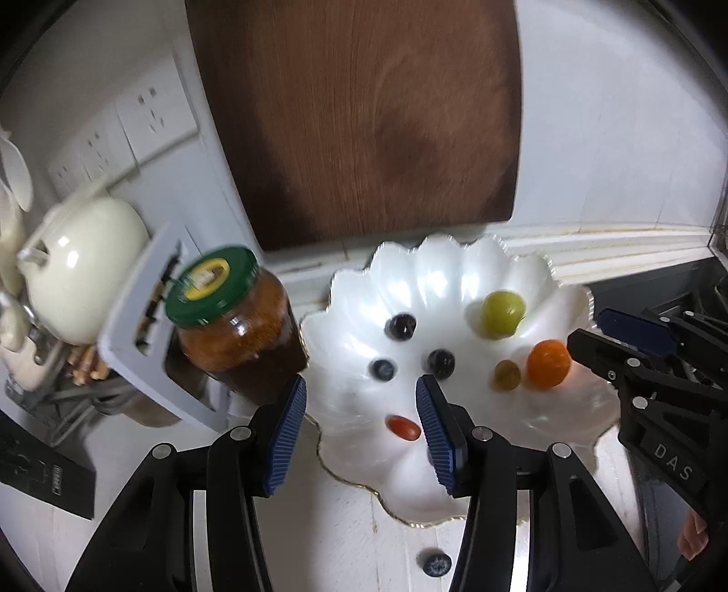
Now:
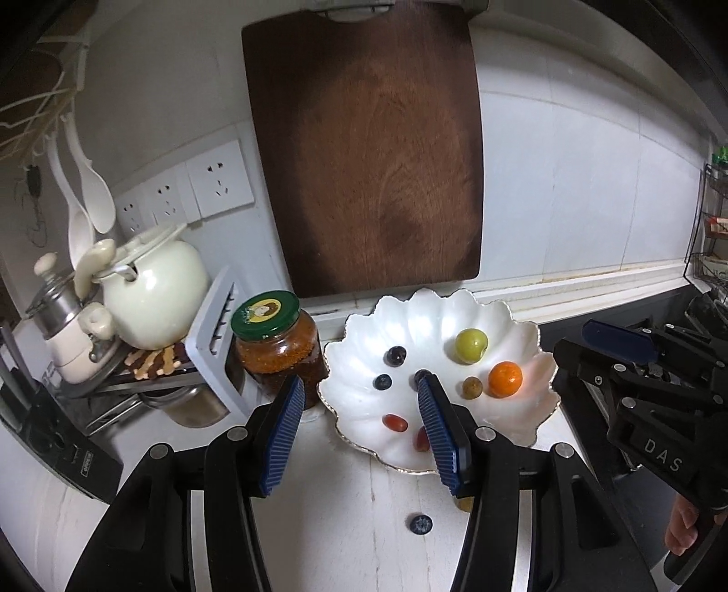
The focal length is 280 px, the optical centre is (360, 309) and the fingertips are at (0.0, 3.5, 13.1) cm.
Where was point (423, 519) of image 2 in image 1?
[440, 559]
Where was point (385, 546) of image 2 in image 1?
[391, 585]
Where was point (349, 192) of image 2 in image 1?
[327, 96]
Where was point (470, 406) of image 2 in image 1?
[501, 402]
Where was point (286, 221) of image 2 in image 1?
[240, 149]
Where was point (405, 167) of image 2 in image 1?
[411, 61]
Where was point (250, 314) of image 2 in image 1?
[189, 286]
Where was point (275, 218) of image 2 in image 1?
[224, 147]
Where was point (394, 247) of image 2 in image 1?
[397, 175]
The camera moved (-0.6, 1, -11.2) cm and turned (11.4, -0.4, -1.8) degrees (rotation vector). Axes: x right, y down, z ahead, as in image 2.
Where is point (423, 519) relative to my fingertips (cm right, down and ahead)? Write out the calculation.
Match in image 1: (440, 559)
Lens distortion: too large to triangulate
Depth by eye ≈ 21.1 cm
Right of the camera ≈ 6.2 cm
Down from the camera ≈ 20.4 cm
Offset = (right, down, depth) - fingertips = (6.2, 20.4, 21.1) - (0.0, 3.5, 13.1) = (6.2, 16.9, 8.0) cm
Would the fingertips close on that exact spot? no
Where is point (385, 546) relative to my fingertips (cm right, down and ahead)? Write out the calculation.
Match in image 1: (391, 585)
Lens distortion: too large to triangulate
Depth by eye ≈ 20.2 cm
Right of the camera ≈ 2.5 cm
Down from the camera ≈ 23.4 cm
Offset = (right, down, depth) - fingertips = (2.5, 23.4, 20.2) - (0.0, 3.5, 13.1) = (2.5, 19.9, 7.1) cm
Would the fingertips close on that exact spot? no
